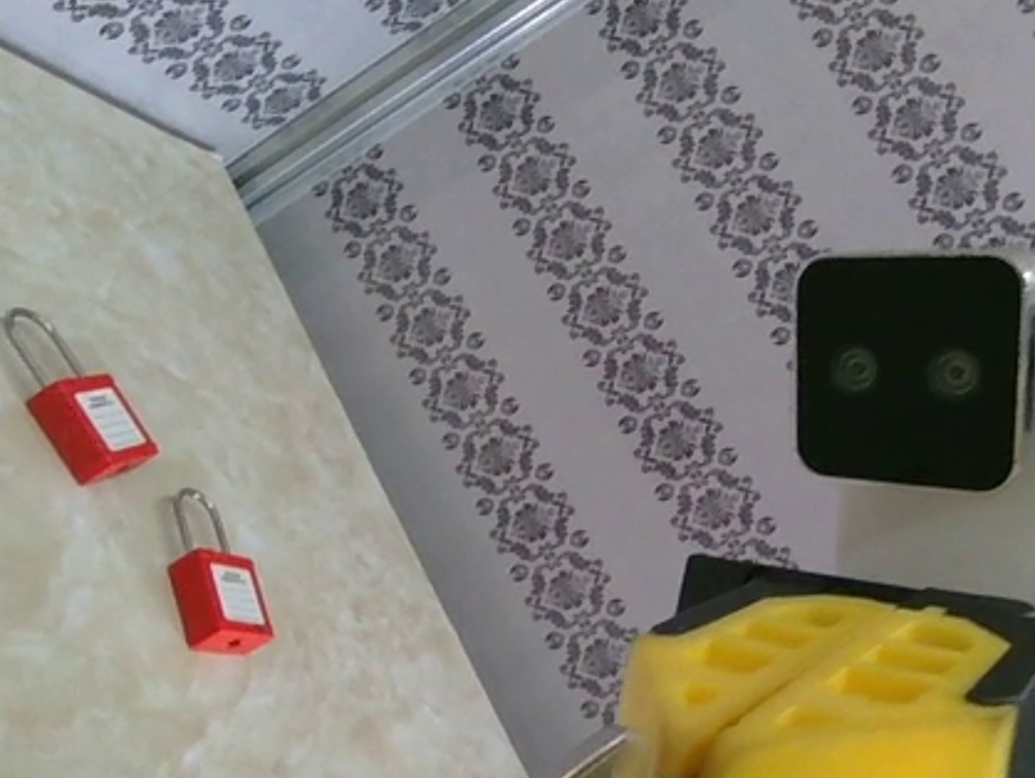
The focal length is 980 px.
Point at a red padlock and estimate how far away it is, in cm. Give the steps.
Pixel: (80, 412)
Edges: (33, 415), (95, 374)
Size in the image = sqrt((95 - 33)**2 + (415 - 374)**2) = 74 px
True size ~ 3.2 cm
Distance from the camera = focal length * true size / size in the image = 980 * 3.2 / 74 = 42.4 cm
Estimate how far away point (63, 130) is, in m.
0.575
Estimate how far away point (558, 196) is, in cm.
76.1
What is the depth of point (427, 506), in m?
0.782
